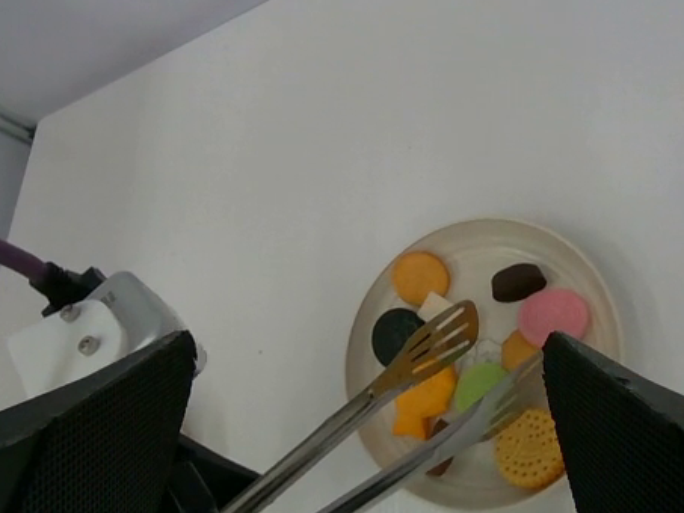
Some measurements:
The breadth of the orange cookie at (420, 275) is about 4 centimeters.
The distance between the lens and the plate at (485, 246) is 43 centimeters.
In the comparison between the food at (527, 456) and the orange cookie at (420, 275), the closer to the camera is the food.
